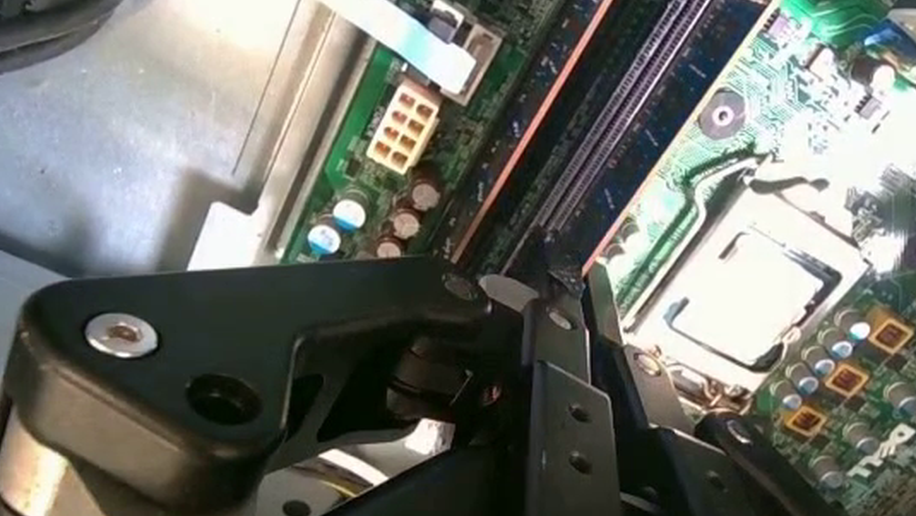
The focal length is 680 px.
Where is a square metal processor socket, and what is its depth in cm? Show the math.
Pixel: (752, 288)
Edges: (685, 365), (814, 216)
Span in pixels = √((814 - 685)² + (365 - 216)²) = 197 px
Physical span ≈ 5.5 cm
Distance = focal length · physical span / span in pixels = 680 · 5.5 / 197 = 19.0 cm
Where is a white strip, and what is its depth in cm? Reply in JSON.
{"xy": [440, 60], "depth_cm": 13.7}
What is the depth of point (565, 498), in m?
0.076
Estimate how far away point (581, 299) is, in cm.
14.4
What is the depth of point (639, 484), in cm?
9.9
